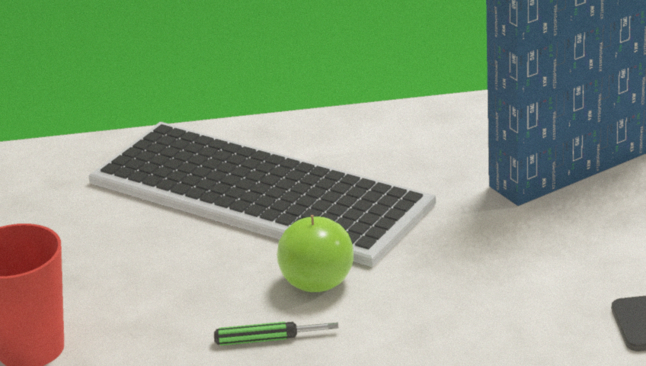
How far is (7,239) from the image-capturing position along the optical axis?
152.6 cm

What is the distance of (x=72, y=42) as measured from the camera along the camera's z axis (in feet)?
13.254

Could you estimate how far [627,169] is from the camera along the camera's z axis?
174.9 centimetres

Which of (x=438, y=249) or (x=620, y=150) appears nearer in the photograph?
(x=438, y=249)

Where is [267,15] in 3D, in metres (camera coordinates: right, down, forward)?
(-0.139, -0.416, 4.099)

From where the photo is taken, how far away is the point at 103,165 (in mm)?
1799

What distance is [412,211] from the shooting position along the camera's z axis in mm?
1680

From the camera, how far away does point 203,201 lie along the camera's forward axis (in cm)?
172.2

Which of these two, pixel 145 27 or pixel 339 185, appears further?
pixel 145 27

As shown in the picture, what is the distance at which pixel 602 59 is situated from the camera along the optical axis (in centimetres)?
167.6

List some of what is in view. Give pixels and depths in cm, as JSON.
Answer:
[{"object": "keyboard", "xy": [260, 188], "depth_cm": 173.1}]

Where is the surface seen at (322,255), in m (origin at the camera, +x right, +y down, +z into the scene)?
(0.000, 0.068, 1.552)

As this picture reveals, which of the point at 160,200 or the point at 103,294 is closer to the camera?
the point at 103,294

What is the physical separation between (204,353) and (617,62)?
526mm

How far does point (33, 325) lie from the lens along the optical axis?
1.488 m

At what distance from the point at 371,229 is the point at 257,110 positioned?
2050mm

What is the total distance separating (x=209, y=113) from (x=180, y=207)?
1963mm

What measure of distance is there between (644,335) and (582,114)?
11.57 inches
